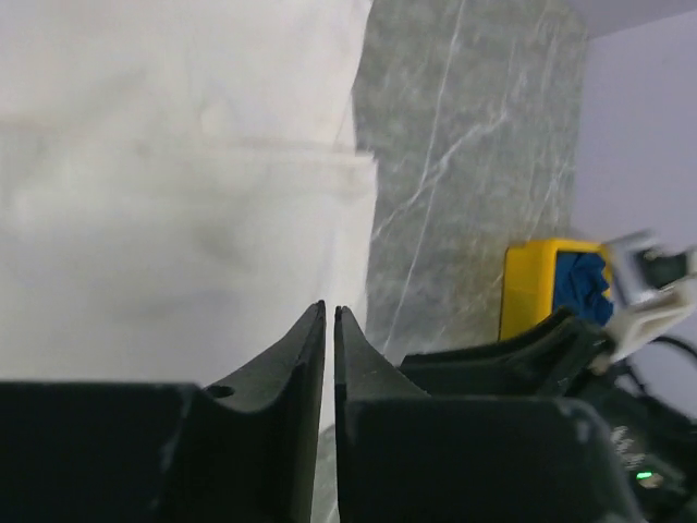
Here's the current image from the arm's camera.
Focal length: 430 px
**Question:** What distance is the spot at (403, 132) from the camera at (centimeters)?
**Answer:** 37.7 cm

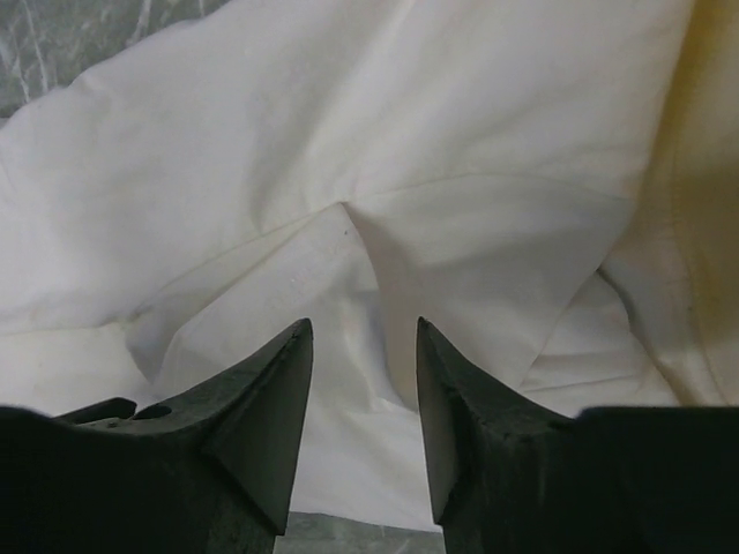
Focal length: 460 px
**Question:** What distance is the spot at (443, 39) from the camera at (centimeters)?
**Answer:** 14.4 cm

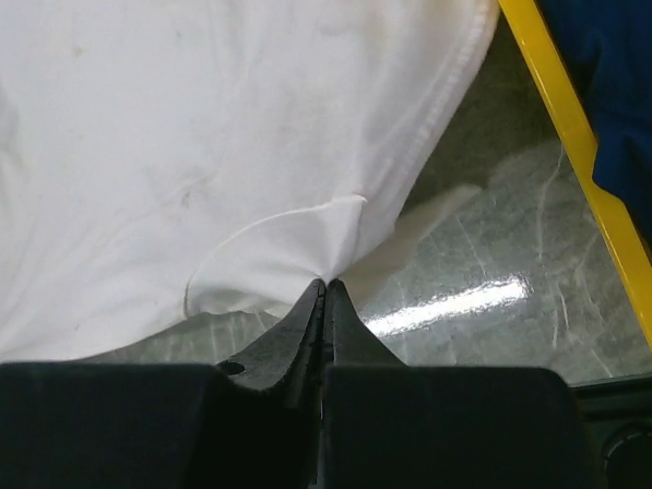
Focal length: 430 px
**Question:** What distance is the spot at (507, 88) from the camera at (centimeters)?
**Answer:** 23.8 cm

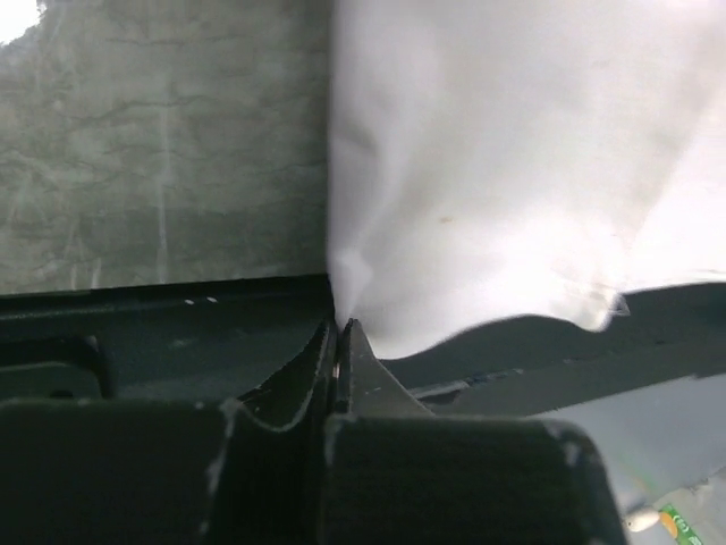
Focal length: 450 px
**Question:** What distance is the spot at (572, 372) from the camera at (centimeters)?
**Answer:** 25.8 cm

